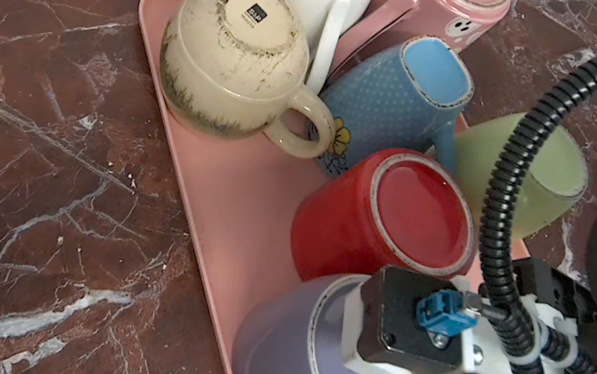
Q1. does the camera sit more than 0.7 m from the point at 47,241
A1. no

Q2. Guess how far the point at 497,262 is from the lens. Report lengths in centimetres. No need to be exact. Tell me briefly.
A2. The camera sees the point at 497,262 at a depth of 20 cm.

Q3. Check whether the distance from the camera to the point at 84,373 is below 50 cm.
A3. yes

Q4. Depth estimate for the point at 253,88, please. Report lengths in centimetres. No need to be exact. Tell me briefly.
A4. Seen from the camera, the point at 253,88 lies at a depth of 31 cm.

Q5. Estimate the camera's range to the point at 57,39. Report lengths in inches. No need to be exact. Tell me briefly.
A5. The camera is separated from the point at 57,39 by 13 in.

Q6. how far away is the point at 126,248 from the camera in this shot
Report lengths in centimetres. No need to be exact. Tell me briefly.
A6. In this image, the depth of the point at 126,248 is roughly 32 cm.

